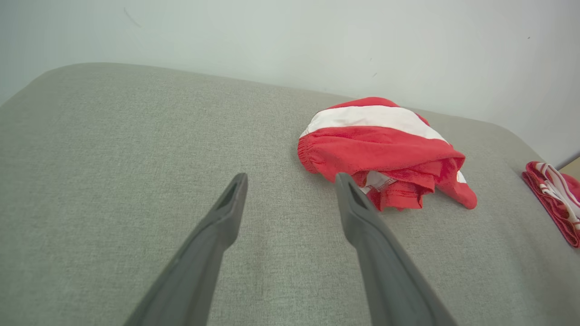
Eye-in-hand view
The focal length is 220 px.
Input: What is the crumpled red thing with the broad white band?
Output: It is a bunched-up piece of fabric that looks like a garment.
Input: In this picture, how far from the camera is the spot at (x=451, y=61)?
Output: 57.6 cm.
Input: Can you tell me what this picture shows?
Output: A robot gripper's two dark fingers reach over a grey surface where a crumpled red and white piece of fabric lies, with another folded red and white cloth at the right edge.
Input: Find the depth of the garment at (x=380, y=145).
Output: 22.1 cm.
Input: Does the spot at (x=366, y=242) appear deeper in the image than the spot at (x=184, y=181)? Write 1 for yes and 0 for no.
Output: 0
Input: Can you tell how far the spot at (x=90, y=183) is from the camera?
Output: 20.2 cm.
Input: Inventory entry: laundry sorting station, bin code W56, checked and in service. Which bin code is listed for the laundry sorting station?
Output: The bin code is W56.
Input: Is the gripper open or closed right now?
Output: The gripper is open.
